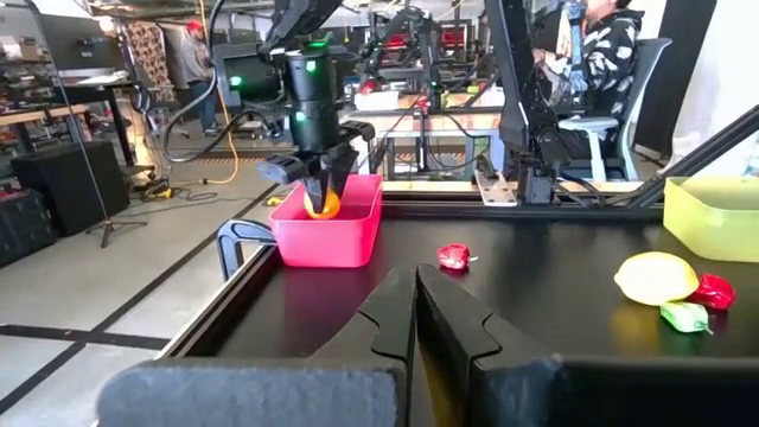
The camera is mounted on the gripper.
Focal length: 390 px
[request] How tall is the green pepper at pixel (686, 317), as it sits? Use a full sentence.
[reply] The green pepper at pixel (686, 317) rises 2.1 centimeters from the table.
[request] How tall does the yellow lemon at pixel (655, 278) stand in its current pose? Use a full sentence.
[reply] The yellow lemon at pixel (655, 278) rises 4.7 centimeters from the table.
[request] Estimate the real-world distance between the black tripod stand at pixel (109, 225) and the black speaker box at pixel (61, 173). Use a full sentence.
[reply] The distance separating the black tripod stand at pixel (109, 225) and the black speaker box at pixel (61, 173) is roughly 46.0 centimeters.
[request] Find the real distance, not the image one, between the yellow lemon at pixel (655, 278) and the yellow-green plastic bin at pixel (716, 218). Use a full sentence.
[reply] Between the yellow lemon at pixel (655, 278) and the yellow-green plastic bin at pixel (716, 218), the distance is 14.4 centimeters.
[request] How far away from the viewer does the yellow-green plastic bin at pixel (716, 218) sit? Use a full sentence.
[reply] Seen from the camera, the yellow-green plastic bin at pixel (716, 218) lies at a depth of 43.2 centimeters.
